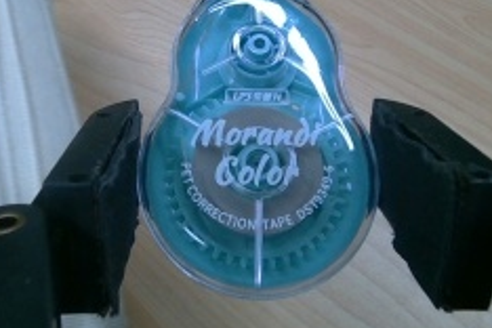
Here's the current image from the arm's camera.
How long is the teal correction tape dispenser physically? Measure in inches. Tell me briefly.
The longest measurement of the teal correction tape dispenser is around 2.3 inches.
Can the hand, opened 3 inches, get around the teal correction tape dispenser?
yes
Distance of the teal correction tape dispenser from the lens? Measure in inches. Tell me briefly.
The teal correction tape dispenser lies at roughly 3.1 inches from the camera.
